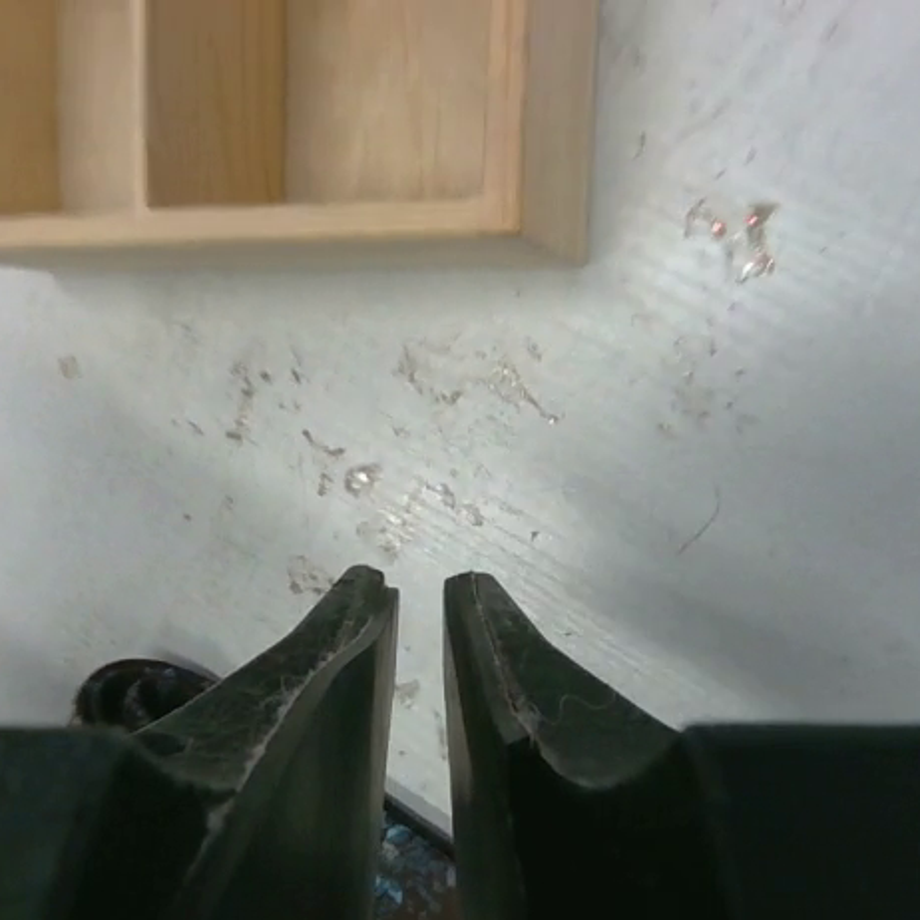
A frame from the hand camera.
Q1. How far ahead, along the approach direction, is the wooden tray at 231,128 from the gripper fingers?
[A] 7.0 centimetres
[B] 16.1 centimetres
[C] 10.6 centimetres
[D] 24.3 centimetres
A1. [C] 10.6 centimetres

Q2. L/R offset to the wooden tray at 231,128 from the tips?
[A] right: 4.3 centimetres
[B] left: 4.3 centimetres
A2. [B] left: 4.3 centimetres

